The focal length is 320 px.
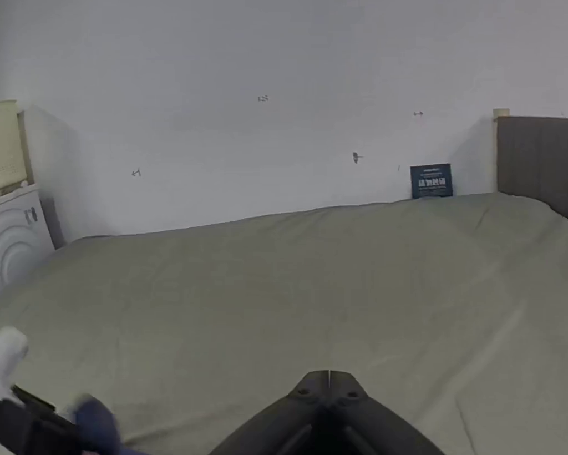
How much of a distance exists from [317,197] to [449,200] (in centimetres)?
52.4

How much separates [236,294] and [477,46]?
50.85 inches

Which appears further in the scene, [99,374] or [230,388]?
[99,374]

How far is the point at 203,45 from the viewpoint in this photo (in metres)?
1.153

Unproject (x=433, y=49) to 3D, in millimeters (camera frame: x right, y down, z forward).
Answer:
(566, -721, 1029)

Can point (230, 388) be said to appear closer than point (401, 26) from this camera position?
Yes

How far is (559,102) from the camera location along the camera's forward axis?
38.31 inches

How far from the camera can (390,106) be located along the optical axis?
3.719 feet

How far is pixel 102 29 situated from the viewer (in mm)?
1174

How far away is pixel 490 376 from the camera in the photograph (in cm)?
31.0

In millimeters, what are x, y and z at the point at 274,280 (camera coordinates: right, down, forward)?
(-21, 116, 688)

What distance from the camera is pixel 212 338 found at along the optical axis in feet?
1.687

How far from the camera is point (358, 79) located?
1.121m

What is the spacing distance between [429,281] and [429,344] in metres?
0.181

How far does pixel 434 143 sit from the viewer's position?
3.769 feet

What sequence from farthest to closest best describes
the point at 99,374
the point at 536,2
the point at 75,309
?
the point at 536,2 > the point at 75,309 > the point at 99,374

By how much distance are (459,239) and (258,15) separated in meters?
1.109

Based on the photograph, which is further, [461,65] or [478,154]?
[478,154]

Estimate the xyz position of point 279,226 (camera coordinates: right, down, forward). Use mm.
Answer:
(-17, -5, 1092)

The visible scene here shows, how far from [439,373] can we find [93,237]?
1.607 m

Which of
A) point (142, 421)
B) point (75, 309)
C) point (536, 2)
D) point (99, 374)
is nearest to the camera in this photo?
point (142, 421)

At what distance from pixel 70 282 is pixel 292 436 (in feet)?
3.534

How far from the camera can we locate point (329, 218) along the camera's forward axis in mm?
1081
